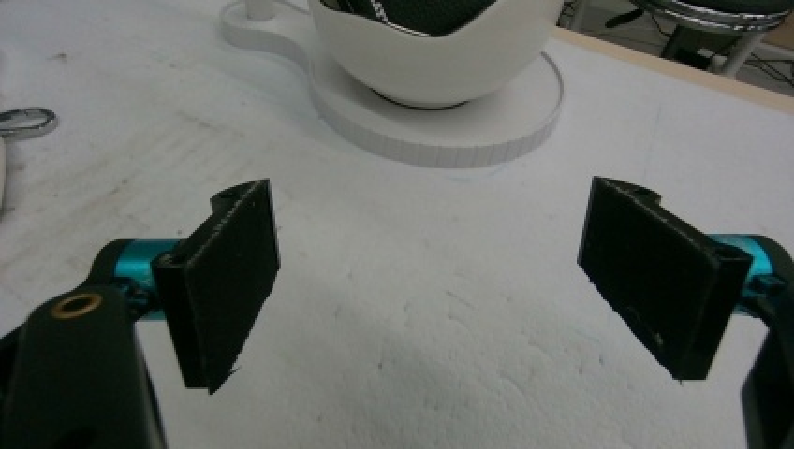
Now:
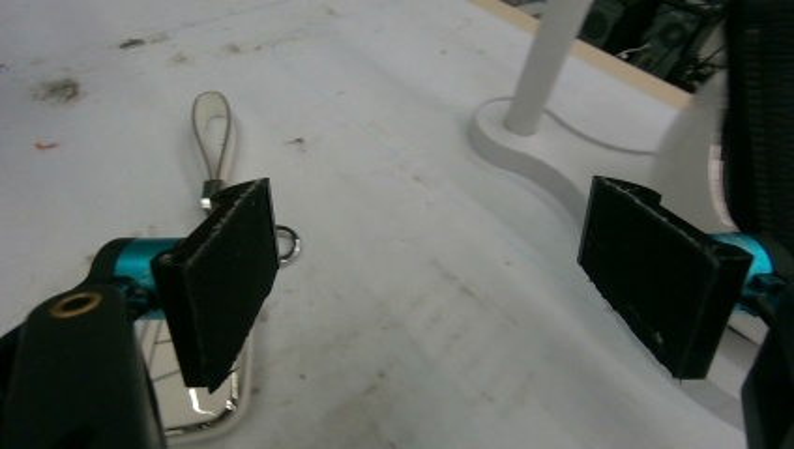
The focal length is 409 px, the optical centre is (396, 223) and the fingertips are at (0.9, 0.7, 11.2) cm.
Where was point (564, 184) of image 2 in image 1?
[293, 47]
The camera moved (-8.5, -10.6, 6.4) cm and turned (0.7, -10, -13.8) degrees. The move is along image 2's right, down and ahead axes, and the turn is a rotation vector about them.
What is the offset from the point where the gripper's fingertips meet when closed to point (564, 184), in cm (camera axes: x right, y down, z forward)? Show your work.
Match in image 1: (293, 47)
Lens distortion: small
Without the rotation = (293, 47) rotated by (-0.7, 10, 13.8) degrees = (409, 46)
Disparity in x = 409 − 564 = -155 px
Pixels from centre = 409 − 396 = 13 px
Depth = (focal length × move right − pixels from centre × move ahead) ÷ disparity = (409 × (-8.5) − 13 × 6.4) ÷ (-155) = (-3476.5 − 83.2) ÷ (-155) = -3559.7 ÷ (-155) = 23.0 cm
Right of the camera = (x − centre x) × depth ÷ focal length = (564 − 396) × 23.0 ÷ 409 = 9.4 cm
Down from the camera = (y − centre y) × depth ÷ focal length = (184 − 223) × 23.0 ÷ 409 = -2.2 cm
From the fingertips = (right, down, depth) − fingertips = (9.4, -2.2, 23.0) − (0.9, 0.7, 11.2) = (8.5, -2.9, 11.8) cm
Between the fingers? no
